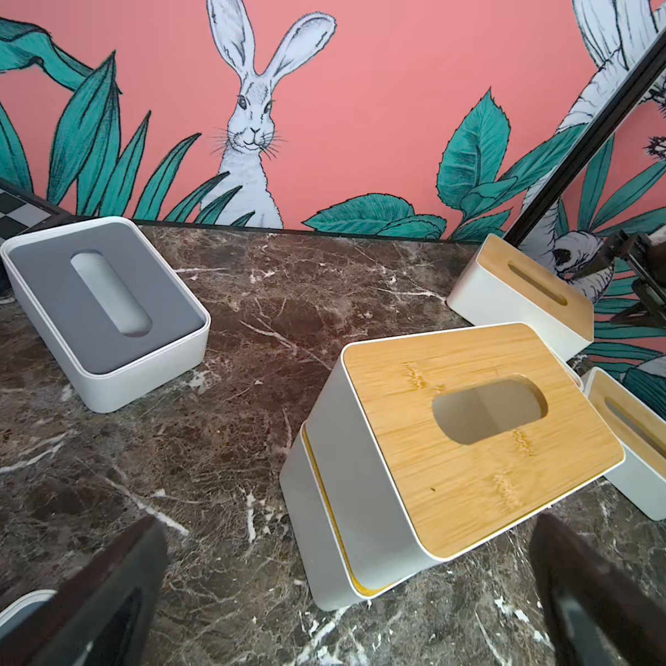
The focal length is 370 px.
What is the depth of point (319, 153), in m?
0.582
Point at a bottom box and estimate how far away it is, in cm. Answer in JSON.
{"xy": [337, 590], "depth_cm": 27.2}
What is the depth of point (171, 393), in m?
0.384
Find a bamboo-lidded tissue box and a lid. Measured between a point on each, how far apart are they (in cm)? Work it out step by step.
Bamboo-lidded tissue box: at (503, 289), depth ≈ 58.2 cm
Lid: at (448, 387), depth ≈ 25.9 cm
Gap across the image ≈ 19.8 cm
Depth gap = 58.2 − 25.9 = 32.3 cm
Total distance = √(gap across the image² + depth gap²) = √(19.8² + 32.3²) = 37.9 cm
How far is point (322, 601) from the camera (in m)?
0.301
